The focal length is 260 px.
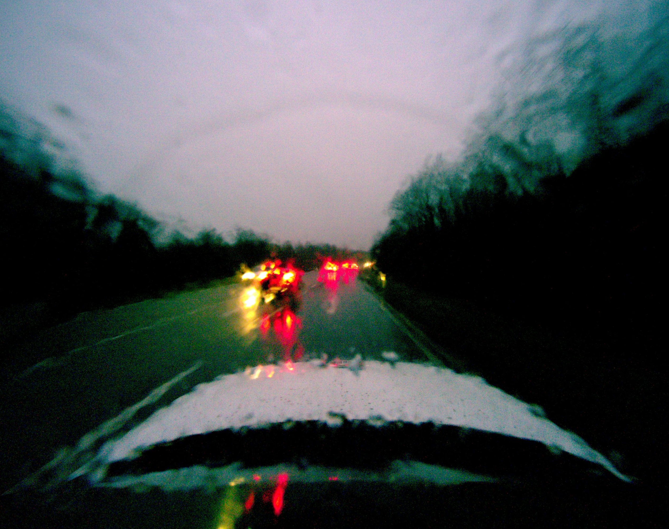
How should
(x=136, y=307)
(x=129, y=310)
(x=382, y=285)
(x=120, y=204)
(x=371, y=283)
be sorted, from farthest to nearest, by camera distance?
(x=120, y=204)
(x=371, y=283)
(x=382, y=285)
(x=136, y=307)
(x=129, y=310)

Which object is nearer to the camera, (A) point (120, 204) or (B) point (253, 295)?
(B) point (253, 295)

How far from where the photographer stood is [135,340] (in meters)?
5.39

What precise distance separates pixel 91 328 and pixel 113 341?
195 centimetres

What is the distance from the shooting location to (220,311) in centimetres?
897

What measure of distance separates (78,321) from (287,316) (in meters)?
6.67

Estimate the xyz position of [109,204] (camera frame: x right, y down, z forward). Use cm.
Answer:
(-2670, -700, 3092)

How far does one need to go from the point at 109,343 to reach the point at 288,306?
6605 mm

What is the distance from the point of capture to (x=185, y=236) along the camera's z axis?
3074 cm

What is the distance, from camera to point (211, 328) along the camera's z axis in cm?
626

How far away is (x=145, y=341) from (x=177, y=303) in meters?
6.20

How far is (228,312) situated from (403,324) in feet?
19.1

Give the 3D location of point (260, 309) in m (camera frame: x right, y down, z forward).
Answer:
(-2.62, 1.58, 9.22)

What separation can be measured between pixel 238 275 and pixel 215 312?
91.6 ft

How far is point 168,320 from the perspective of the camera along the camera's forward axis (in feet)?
25.0

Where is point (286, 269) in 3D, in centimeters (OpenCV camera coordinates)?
(-222, 24, 1201)

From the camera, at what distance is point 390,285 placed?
55.2ft

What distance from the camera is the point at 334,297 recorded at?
40.1 ft

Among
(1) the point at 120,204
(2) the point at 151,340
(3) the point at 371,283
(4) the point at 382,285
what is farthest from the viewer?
(1) the point at 120,204

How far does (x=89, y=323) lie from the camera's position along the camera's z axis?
24.6ft

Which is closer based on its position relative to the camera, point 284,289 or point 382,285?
point 284,289

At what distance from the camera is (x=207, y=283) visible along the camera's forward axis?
77.3ft

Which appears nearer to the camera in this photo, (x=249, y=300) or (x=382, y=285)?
(x=249, y=300)
